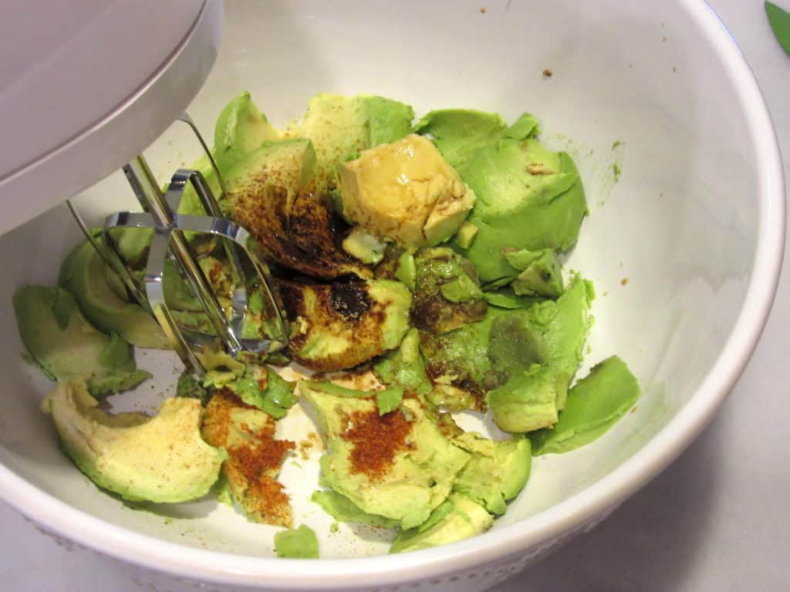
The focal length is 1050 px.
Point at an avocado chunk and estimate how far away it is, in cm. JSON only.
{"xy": [136, 447], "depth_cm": 35.1}
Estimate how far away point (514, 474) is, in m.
0.35
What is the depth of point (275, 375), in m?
0.40
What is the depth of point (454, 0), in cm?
41.7
